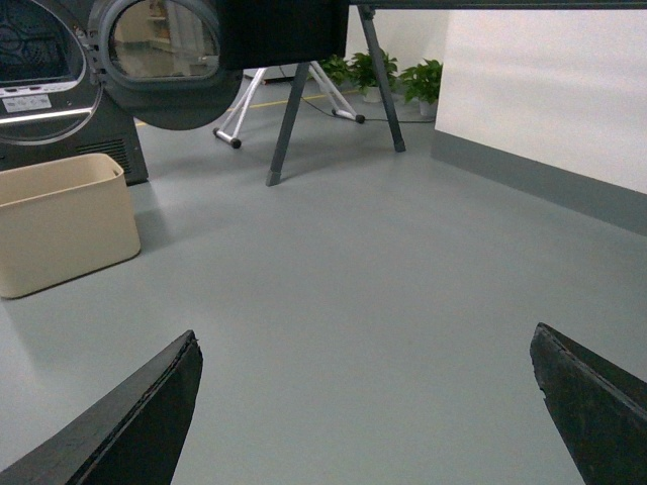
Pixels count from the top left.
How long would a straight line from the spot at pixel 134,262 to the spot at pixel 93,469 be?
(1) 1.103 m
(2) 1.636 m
(1) 1.103 m
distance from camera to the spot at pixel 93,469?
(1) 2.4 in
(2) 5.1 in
(1) 2.4 in
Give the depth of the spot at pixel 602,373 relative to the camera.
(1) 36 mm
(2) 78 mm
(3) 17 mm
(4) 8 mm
(2) 78 mm
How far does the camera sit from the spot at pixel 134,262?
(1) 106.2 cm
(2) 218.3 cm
(1) 106.2 cm
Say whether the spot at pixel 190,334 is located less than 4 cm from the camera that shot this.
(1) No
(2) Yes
(1) No
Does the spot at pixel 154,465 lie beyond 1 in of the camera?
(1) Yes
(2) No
(1) Yes
